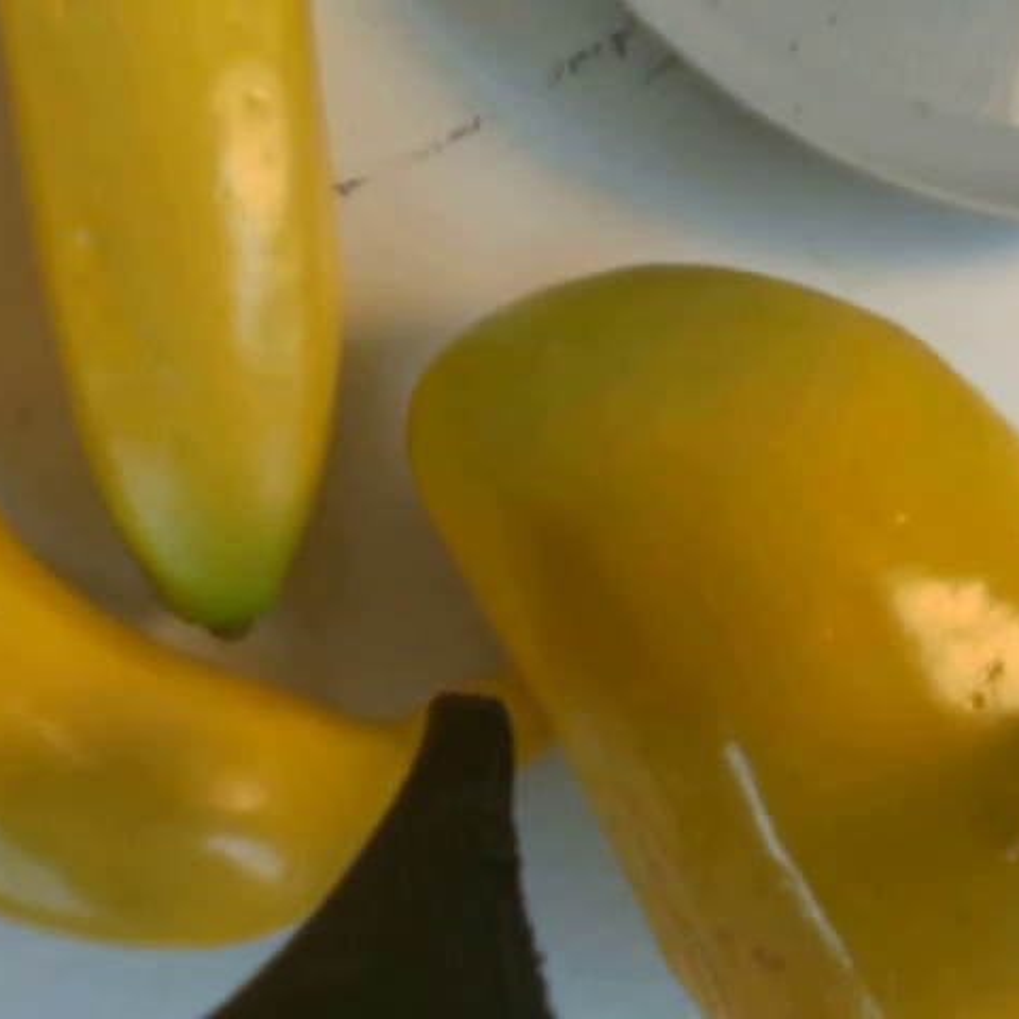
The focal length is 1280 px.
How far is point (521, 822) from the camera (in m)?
0.189
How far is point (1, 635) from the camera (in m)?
0.140
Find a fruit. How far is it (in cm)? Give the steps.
Position in the image: (170, 117)
Edges: (59, 324), (336, 285)
Size in pixels = sqrt((336 - 59)**2 + (324 - 285)**2) = 280 px
True size ~ 3.2 cm
Distance = focal length * true size / size in pixels = 1280 * 3.2 / 280 = 14.6 cm
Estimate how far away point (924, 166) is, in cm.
18.1
